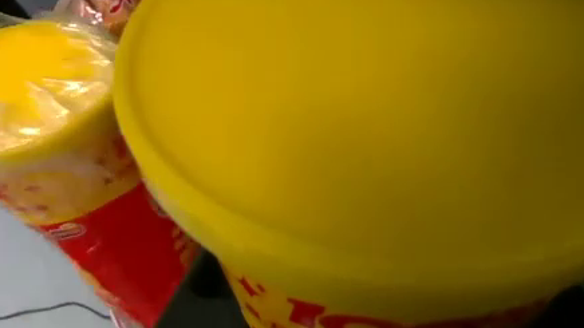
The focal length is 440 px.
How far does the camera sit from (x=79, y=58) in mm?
141

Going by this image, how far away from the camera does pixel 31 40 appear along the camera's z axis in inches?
5.88

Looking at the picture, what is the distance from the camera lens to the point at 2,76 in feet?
0.460

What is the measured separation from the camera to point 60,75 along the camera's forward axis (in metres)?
0.137

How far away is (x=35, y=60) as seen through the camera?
14.2cm
